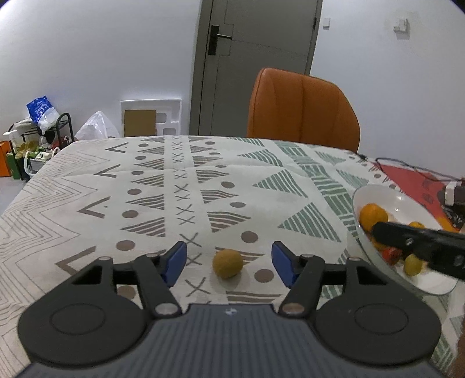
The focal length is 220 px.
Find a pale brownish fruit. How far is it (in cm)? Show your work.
Pixel: (228, 261)
Edge pixels: (213, 268), (242, 258)
Apparent size = √((242 - 213)² + (268 - 258)²) = 31 px
Actual size ≈ 2.7 cm
Depth = focal length × actual size / apparent size = 220 × 2.7 / 31 = 19.2 cm
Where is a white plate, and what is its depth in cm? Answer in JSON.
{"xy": [402, 210], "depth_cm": 26.9}
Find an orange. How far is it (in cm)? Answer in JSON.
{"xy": [372, 214], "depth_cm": 22.7}
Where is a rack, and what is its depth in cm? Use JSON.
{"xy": [63, 120], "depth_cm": 124.5}
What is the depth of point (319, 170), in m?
0.37
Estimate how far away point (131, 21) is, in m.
1.00
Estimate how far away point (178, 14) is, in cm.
104.8
